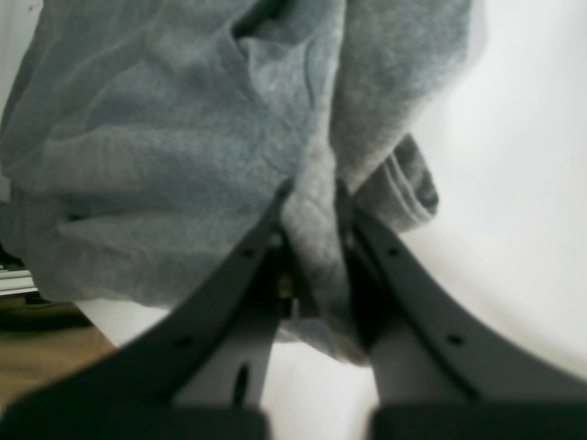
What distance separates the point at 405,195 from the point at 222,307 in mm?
74

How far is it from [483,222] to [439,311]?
0.060 m

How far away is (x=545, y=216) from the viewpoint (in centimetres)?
9.5

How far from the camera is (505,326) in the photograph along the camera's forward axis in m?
0.102

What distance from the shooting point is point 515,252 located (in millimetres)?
100

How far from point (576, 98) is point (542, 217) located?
0.036 meters

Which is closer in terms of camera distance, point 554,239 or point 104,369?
point 104,369

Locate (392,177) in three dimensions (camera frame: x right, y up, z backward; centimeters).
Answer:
(3.4, 1.5, -11.3)

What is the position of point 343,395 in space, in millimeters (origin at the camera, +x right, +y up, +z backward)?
(22, -75, -141)

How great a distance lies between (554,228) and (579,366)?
0.040 meters

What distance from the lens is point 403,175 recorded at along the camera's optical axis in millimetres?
113

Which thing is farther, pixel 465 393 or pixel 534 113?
pixel 534 113

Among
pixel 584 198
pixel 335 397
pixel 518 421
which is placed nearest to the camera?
pixel 518 421

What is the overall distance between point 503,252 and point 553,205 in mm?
20

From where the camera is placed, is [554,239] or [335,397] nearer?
[554,239]

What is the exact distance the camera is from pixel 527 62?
10.0cm

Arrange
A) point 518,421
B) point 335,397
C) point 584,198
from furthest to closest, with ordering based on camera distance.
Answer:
point 335,397 → point 584,198 → point 518,421

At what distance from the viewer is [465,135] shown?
0.111 meters

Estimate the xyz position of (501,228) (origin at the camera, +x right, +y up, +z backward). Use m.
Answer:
(0.068, -0.003, -0.103)

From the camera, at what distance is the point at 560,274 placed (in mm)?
92

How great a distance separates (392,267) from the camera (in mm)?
76

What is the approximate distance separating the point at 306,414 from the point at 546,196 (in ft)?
0.439

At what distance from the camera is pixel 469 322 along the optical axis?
59 mm
